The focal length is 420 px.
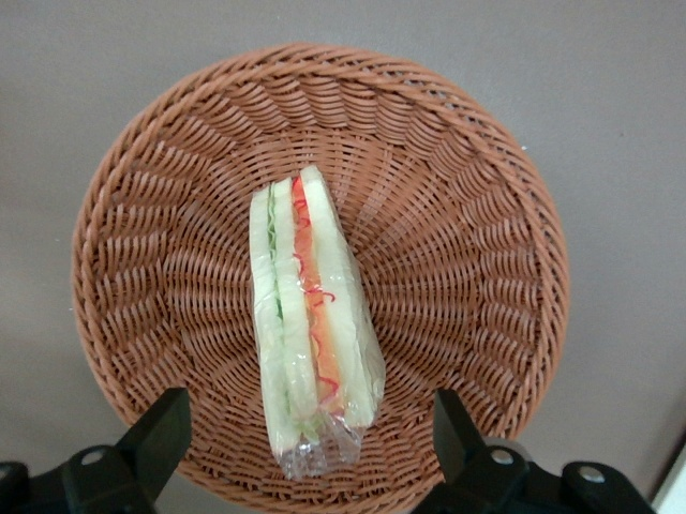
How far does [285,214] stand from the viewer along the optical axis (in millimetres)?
231

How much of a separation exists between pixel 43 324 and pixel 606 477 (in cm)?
36.5

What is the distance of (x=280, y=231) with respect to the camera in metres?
0.226

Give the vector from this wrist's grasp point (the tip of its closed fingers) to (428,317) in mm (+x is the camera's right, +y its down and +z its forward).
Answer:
(68, -15, 119)

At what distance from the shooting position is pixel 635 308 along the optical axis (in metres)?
0.291

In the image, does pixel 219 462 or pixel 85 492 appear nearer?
pixel 85 492

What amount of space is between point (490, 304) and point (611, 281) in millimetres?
91

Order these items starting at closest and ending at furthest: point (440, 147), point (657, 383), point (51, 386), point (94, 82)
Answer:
1. point (440, 147)
2. point (94, 82)
3. point (657, 383)
4. point (51, 386)

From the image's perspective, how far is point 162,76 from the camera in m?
0.271

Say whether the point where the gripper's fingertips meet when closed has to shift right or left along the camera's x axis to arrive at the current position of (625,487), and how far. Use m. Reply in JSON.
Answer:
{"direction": "right", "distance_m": 0.074}

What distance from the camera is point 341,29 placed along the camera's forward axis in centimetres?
26.0

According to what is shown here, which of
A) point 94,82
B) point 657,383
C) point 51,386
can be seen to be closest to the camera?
point 94,82

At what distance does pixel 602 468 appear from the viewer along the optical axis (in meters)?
0.096

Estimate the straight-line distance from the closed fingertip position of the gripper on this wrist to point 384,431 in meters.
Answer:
0.160

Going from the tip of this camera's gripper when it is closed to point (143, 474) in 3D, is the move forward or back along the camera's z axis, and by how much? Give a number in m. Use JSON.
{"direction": "back", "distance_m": 0.049}

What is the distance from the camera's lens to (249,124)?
25.2cm

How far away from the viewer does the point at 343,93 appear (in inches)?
9.02

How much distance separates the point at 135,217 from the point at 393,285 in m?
0.169

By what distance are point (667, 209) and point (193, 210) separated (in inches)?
12.42

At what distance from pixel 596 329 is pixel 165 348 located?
30.8 cm

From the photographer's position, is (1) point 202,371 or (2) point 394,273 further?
(1) point 202,371

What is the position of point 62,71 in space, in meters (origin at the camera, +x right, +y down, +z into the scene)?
(-0.187, -0.127, 0.273)

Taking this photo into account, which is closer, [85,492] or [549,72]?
[85,492]

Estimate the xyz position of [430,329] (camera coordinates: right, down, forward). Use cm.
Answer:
(5.8, 4.6, 28.4)

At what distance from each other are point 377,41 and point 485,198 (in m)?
0.120

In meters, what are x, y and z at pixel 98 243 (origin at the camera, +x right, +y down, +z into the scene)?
(-0.148, -0.011, 0.246)

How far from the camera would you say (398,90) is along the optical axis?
210 mm
